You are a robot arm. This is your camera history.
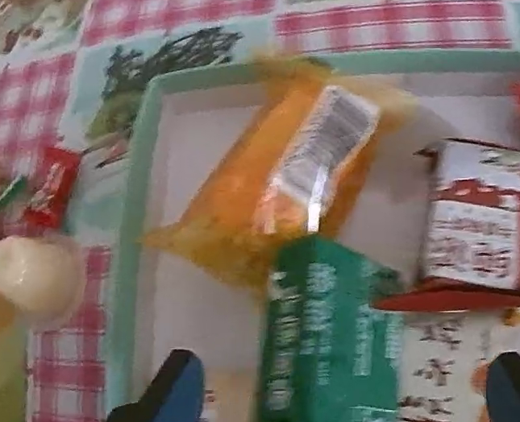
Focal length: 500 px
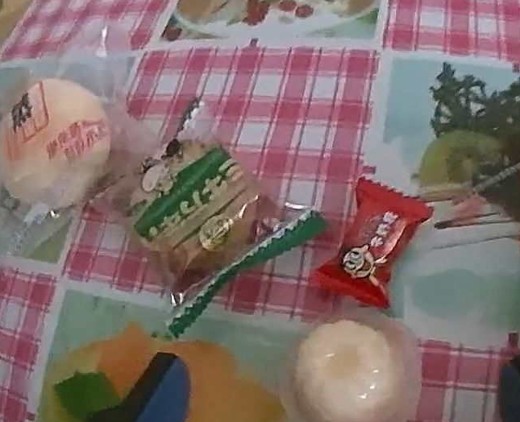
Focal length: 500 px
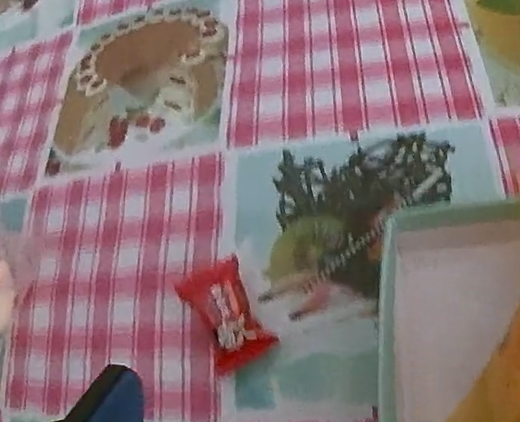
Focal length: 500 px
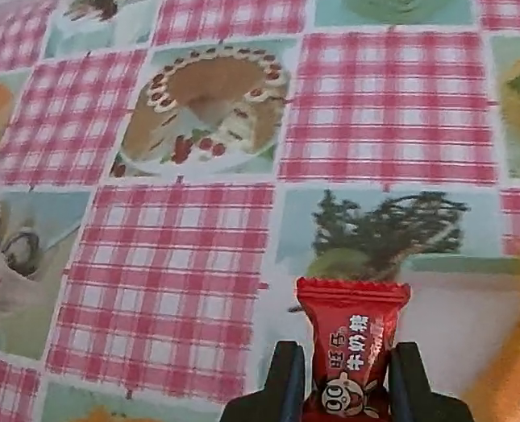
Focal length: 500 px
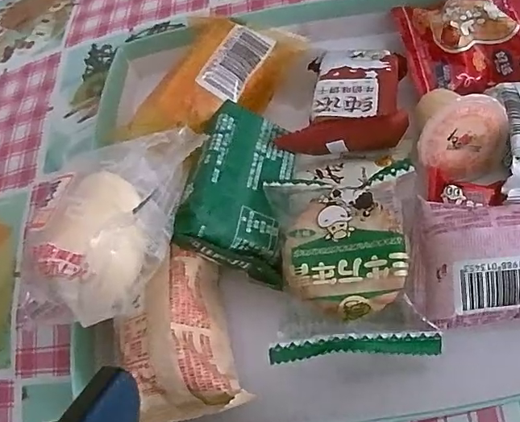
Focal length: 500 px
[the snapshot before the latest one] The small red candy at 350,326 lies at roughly 4.6in from the camera.
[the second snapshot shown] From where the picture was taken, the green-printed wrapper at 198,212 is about 6.9in away.
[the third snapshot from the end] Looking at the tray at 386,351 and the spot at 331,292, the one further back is the spot at 331,292.
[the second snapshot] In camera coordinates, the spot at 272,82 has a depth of 8.5in.
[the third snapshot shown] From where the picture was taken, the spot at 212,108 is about 9.8in away.
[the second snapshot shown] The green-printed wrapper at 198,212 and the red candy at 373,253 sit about 2.4in from each other.
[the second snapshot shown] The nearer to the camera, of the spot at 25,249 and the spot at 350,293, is the spot at 350,293.
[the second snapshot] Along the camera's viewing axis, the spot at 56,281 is 8.0in out.
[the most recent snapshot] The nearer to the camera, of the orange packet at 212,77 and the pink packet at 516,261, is the pink packet.
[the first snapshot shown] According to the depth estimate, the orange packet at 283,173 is 6.6in from the camera.
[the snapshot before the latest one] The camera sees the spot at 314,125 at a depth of 11.5in.
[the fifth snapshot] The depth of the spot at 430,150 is 8.3in.
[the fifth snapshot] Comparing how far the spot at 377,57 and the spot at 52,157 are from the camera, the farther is the spot at 52,157.
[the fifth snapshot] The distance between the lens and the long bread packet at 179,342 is 7.2in.
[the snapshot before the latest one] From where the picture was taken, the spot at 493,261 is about 7.6in away.
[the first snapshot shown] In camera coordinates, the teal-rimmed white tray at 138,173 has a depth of 8.1in.
